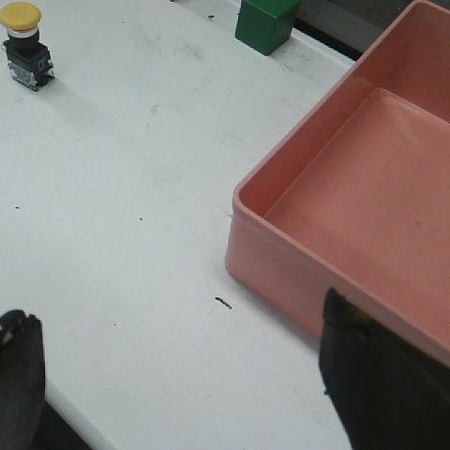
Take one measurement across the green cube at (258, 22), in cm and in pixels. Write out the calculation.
Real size ≈ 6.3 cm
Endpoints: (238, 18), (291, 29)
Apparent size = √((291 - 238)² + (29 - 18)²) = 54 px
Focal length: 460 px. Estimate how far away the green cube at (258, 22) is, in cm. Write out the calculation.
Distance = focal length · real size / apparent size = 460 · 6.3 / 54 = 53.7 cm
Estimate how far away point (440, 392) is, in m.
0.073
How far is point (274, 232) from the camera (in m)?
0.289
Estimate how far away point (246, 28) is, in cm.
53.1
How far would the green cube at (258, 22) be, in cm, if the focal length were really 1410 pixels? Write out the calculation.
Distance = focal length · real size / apparent size = 1410 · 6.3 / 54 = 164.5 cm
